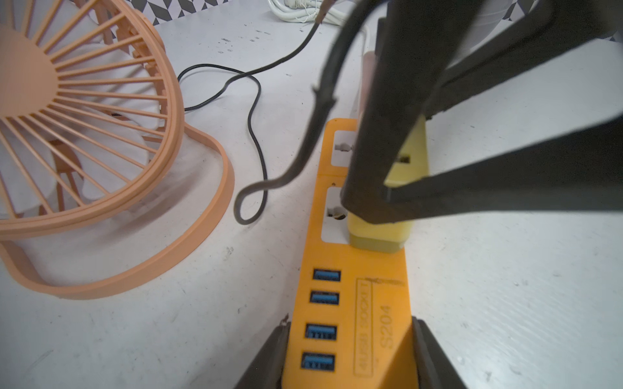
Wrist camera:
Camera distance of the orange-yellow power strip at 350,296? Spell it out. four inches
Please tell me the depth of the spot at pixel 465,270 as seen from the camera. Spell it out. five inches
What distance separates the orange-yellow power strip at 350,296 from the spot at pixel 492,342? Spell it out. three inches
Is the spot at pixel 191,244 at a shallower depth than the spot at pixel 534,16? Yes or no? no
